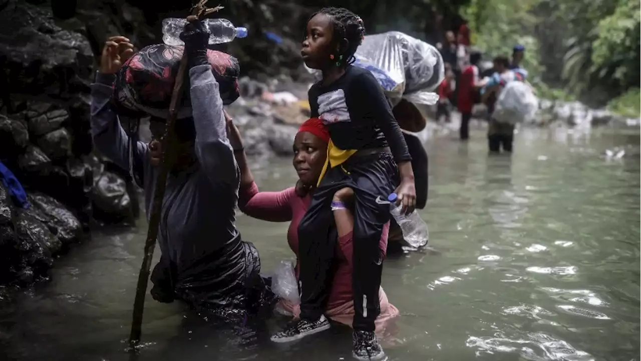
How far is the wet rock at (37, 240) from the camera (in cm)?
344.7
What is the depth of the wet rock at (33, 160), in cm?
395.9
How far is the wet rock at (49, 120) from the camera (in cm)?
416.8
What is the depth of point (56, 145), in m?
4.129
